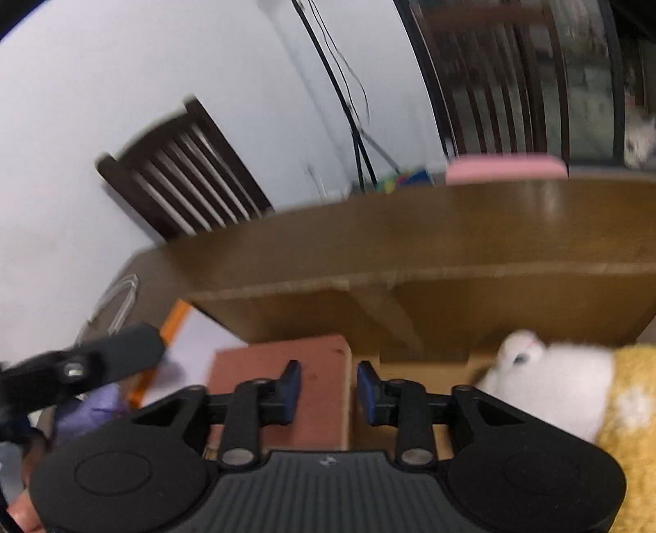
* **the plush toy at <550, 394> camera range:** 94 millimeters
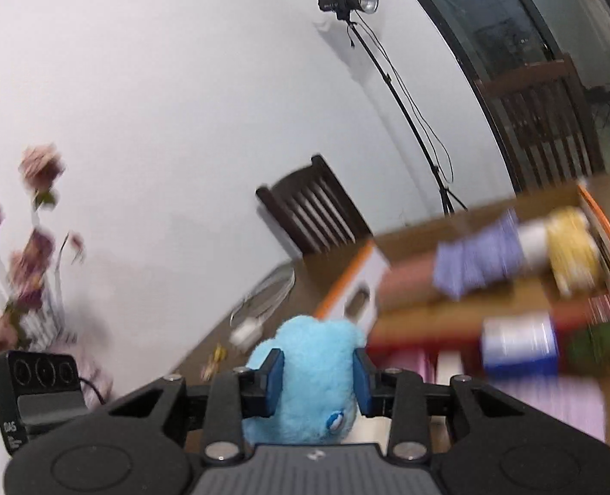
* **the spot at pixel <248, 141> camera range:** 1046 millimeters
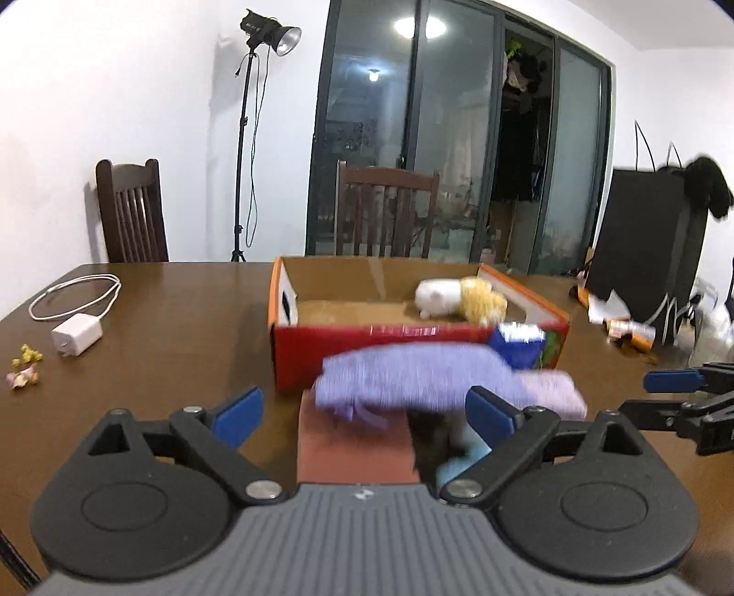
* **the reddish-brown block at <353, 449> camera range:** 187 millimeters
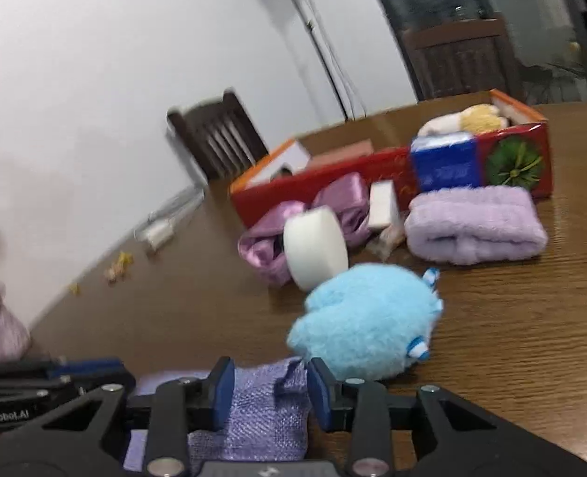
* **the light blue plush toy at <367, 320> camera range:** 175 millimeters
